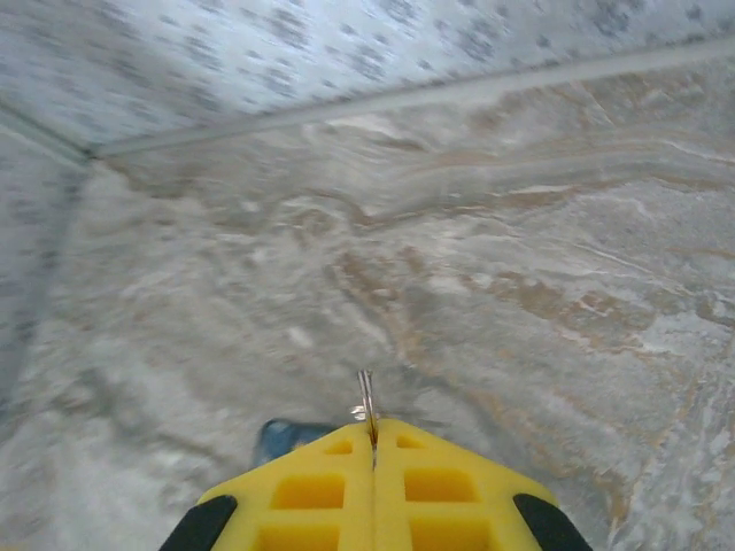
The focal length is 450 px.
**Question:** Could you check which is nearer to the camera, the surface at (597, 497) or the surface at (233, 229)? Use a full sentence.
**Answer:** In the comparison between the surface at (597, 497) and the surface at (233, 229), the closer to the camera is the surface at (597, 497).

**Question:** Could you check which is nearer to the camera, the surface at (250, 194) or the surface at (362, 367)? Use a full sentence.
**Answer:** In the comparison between the surface at (250, 194) and the surface at (362, 367), the closer to the camera is the surface at (362, 367).

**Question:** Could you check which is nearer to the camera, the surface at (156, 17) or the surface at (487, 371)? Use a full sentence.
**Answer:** In the comparison between the surface at (156, 17) and the surface at (487, 371), the closer to the camera is the surface at (487, 371).

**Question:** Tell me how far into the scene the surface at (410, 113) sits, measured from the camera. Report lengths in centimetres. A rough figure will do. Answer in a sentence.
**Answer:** The camera's distance to the surface at (410, 113) comes out to 47 cm.

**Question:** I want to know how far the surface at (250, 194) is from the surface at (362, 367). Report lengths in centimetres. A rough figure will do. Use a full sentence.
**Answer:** Taking depth into account, the surface at (250, 194) and the surface at (362, 367) are 26 cm apart.

